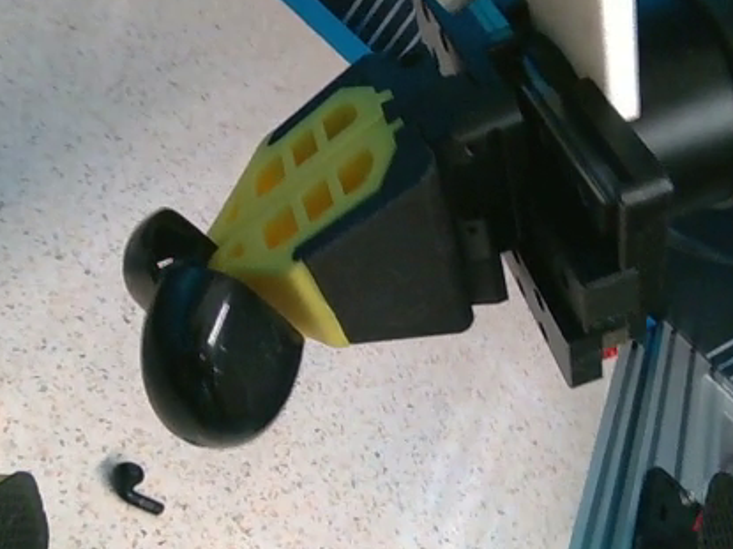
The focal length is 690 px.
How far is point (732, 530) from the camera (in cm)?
8.6
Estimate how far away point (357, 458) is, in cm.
42.6
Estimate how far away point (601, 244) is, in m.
0.139
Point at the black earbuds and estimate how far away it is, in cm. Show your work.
Position in the image: (131, 486)
Opposite edges: (118, 463), (148, 513)
Size in pixels = √((148 - 118)² + (513 - 463)²) = 58 px
Physical size ≈ 2.9 cm
Distance from the camera = focal length × physical size / size in pixels = 690 × 2.9 / 58 = 34.5 cm
